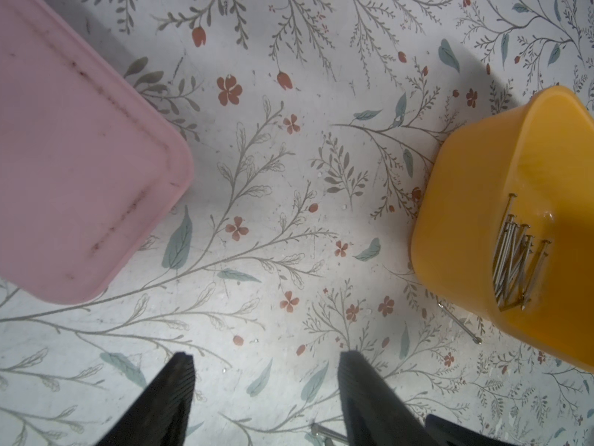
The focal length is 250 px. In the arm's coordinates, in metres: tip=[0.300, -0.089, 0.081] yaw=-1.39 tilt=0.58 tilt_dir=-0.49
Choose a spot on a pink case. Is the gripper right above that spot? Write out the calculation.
Pink case: at (49, 168)
Spot straight below the gripper: (222, 304)
Error right in the image ≈ -0.076 m
Error up in the image ≈ 0.071 m
Image right, in the arm's axes = (cos(yaw), sin(yaw)) = (cos(-1.39), sin(-1.39)) = (0.180, -0.984)
Image up, in the arm's axes = (-sin(yaw), cos(yaw)) = (0.984, 0.180)
Move = error right × image right + error up × image up = -0.076 × (0.180, -0.984) + 0.071 × (0.984, 0.180) = (0.056, 0.088) m
New position = tip + move = (0.300, -0.089) + (0.056, 0.088) = (0.356, -0.001) m
Distance to move = √(0.056² + 0.088²) = 0.104 m
Lined up (within 0.02 m)? 0.104 ≥ 0.02, so no
